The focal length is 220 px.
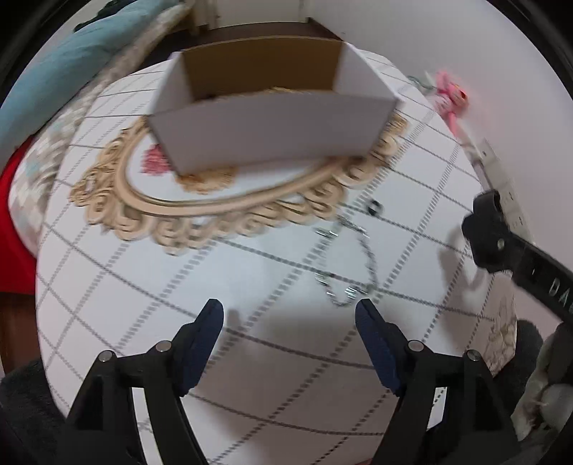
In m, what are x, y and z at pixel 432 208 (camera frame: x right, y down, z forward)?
(0.137, -0.033, 0.175)

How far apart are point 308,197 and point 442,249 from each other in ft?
0.42

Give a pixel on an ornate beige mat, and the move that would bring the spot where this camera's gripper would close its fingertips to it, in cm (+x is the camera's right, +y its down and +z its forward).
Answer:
[222,215], offset (-4.8, -5.5, 2.6)

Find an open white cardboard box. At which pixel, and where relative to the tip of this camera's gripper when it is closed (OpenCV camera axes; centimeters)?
(272, 132), offset (-1.1, -11.3, 1.1)

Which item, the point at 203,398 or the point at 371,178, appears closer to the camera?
the point at 203,398

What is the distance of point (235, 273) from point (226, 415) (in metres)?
0.10

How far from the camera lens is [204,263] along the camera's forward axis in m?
0.14

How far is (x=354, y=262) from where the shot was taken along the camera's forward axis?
153mm

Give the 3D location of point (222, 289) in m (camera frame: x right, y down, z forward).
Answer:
(-0.044, 0.031, 0.140)

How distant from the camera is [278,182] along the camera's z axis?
16.8 centimetres

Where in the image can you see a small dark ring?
(374, 207)

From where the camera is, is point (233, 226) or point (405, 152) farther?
point (405, 152)

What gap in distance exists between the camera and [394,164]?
0.610ft

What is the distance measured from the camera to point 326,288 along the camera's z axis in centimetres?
14.6

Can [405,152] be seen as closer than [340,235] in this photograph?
No

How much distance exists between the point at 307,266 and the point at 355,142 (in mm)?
109

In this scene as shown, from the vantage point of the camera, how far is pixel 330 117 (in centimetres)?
13.3

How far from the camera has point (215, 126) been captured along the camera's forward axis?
0.409 ft

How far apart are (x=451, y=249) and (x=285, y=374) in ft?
0.58

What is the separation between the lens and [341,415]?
11.7cm

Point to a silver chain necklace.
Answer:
[353,265]
